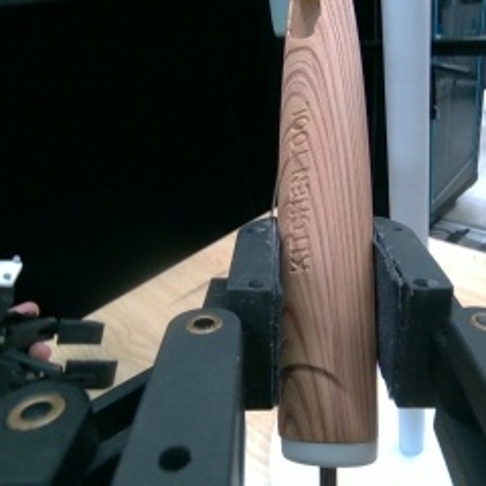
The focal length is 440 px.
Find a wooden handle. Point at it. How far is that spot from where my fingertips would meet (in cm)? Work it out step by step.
Where the fingertips would meet: pixel (331, 268), depth ≈ 11.2 cm
Wooden handle: pixel (329, 408), depth ≈ 8.4 cm
Ahead = object depth - fingertip depth = 8.4 - 11.2 = -2.8 cm
Right of the fingertips ≈ -0.3 cm
Down from the fingertips ≈ 2.5 cm
Distance = √(ahead² + right² + down²) = √((-2.8)² + (-0.3)² + 2.5²) = 3.8 cm
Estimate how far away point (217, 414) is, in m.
0.053
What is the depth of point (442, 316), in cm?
7.6
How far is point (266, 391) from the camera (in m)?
0.079
